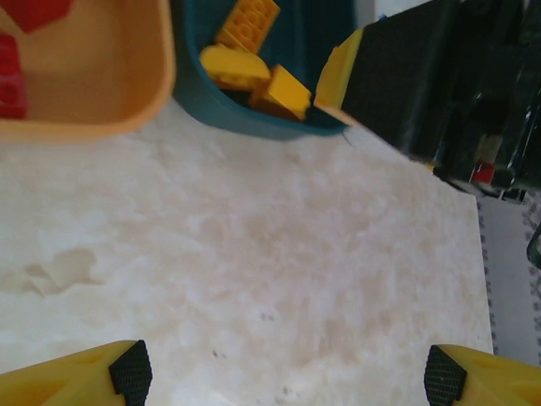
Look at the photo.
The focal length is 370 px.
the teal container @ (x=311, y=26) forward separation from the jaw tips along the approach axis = 352 mm
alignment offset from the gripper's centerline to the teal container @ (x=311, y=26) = right: 23 mm, then up: 91 mm
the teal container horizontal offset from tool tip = right: 23 mm
